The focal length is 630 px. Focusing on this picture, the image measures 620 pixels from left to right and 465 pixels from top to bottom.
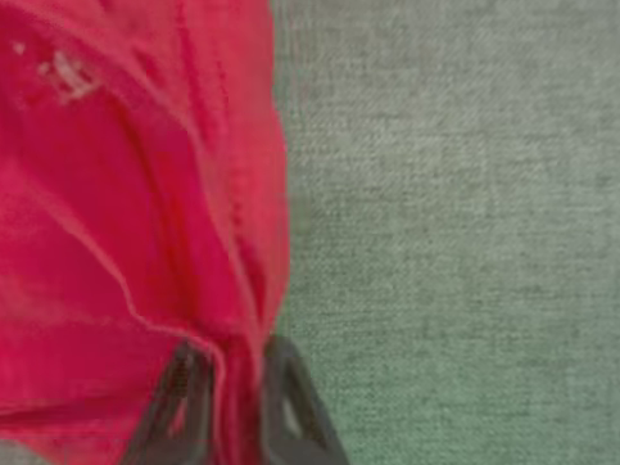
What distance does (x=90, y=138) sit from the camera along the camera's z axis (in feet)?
0.31

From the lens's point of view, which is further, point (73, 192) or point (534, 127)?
point (534, 127)

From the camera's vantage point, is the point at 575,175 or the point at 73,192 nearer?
the point at 73,192

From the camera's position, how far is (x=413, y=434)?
0.371 feet

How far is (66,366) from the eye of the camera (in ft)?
0.34

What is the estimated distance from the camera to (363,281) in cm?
11.2

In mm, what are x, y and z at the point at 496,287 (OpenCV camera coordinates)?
(32, 9, 114)

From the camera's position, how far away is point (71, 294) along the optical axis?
10.1cm

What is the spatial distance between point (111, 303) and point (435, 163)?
0.06 meters

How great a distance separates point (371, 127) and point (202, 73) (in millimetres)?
31

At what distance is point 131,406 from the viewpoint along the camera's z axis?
10.2 centimetres

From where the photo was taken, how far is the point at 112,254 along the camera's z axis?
0.09 m

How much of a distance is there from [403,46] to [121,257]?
0.06 m

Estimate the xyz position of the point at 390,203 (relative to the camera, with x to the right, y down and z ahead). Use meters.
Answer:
(0.014, -0.005, 0.112)

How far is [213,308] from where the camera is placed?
9.5 cm

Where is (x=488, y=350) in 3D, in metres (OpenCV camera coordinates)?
(0.031, 0.020, 0.114)

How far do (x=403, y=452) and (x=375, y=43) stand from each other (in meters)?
0.07

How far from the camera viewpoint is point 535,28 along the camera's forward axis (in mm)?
115

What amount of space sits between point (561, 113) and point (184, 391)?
7.9 centimetres

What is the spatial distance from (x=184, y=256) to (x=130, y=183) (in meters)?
0.01
